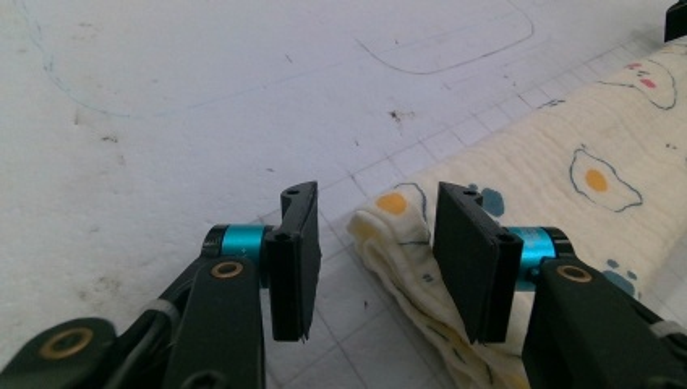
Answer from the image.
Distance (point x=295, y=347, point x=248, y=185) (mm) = 57
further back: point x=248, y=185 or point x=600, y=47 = point x=600, y=47
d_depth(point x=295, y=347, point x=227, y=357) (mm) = 53
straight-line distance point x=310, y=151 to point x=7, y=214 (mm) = 97
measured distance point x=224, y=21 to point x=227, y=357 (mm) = 169
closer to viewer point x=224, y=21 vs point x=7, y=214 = point x=7, y=214
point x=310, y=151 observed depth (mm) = 141
